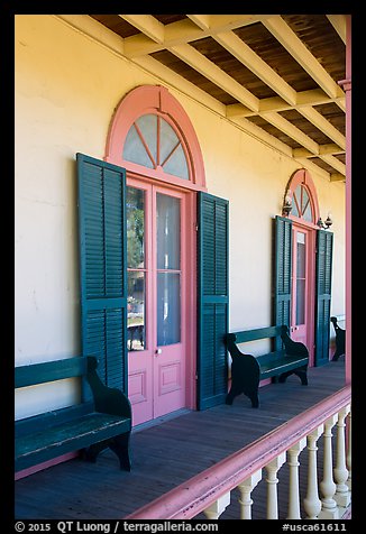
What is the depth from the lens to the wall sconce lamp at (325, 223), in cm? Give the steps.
Edge pixels: (316, 223), (332, 223)
True span parallel to the image plane ≈ 26.6 cm
Span in the image = 332 - 316 = 16 px
Focal length ≈ 510 px
Distance = focal length · true span / span in the image = 510 · 26.6 / 16 = 847.9 cm
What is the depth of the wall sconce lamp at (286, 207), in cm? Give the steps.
Edge pixels: (289, 196), (284, 216)
True span parallel to the image plane ≈ 28.0 cm
Span in the image = √((289 - 284)² + (216 - 196)²) = 21 px
Distance = focal length · true span / span in the image = 510 · 28.0 / 21 = 680.0 cm
